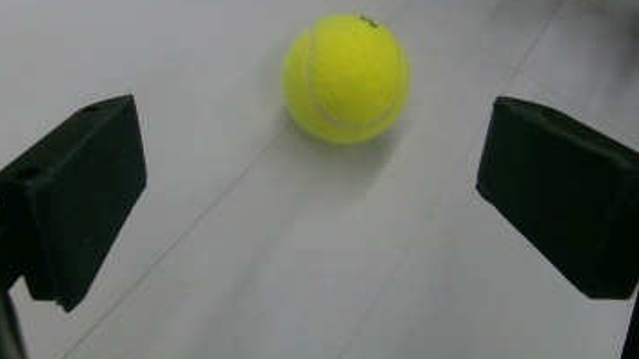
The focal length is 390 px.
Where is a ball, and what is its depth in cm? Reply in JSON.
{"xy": [347, 78], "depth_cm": 17.7}
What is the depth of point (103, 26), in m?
0.248
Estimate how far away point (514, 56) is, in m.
0.283
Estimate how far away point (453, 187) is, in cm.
22.4
